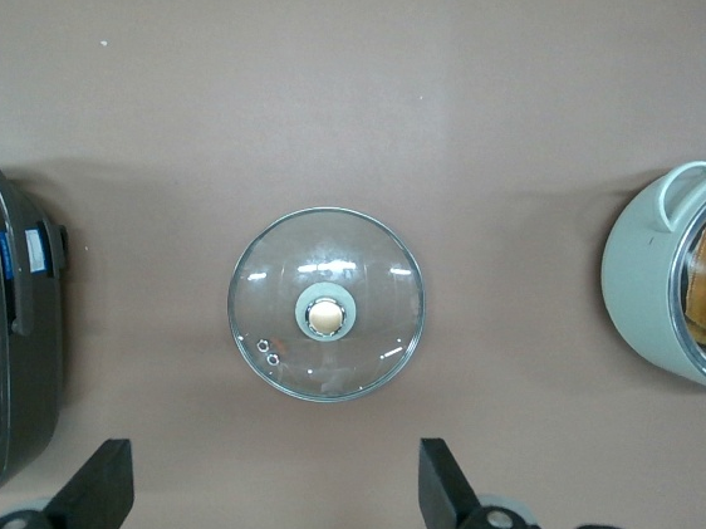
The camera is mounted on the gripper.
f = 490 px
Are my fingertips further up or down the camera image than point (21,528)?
Up.

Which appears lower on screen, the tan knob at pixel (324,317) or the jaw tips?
The jaw tips.

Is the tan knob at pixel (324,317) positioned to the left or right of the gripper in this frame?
Right.

